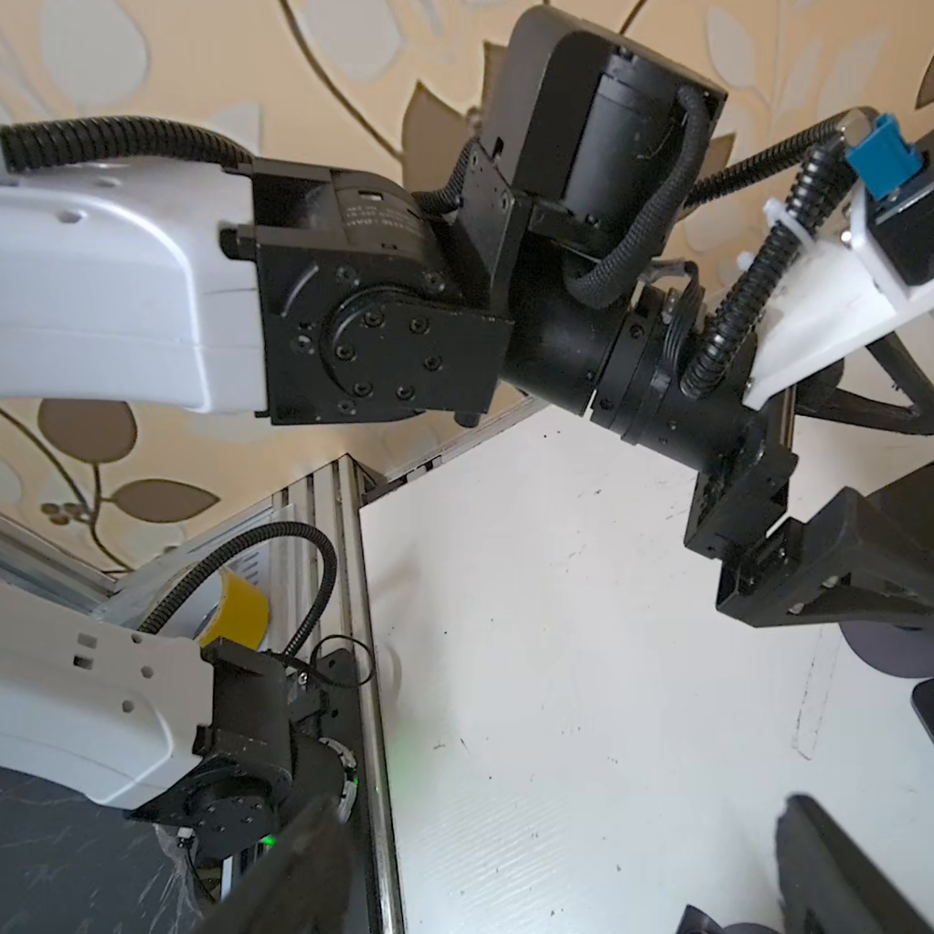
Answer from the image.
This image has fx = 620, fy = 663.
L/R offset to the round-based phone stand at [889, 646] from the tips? Just about 19.2 centimetres to the right.
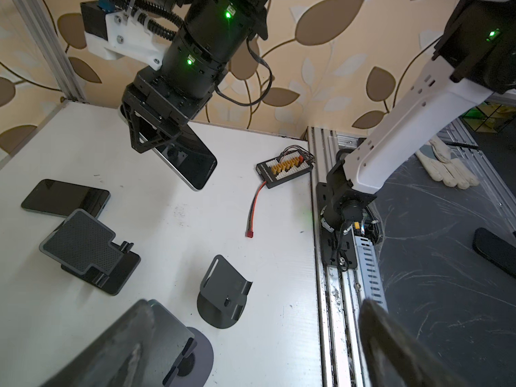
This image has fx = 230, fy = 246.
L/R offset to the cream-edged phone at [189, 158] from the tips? Just about 9.7 centimetres to the left.
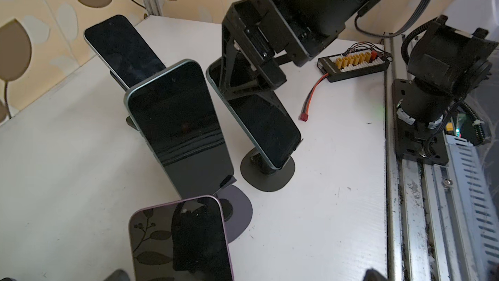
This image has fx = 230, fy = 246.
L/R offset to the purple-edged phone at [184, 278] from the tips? Just about 4.6 centimetres to the left.
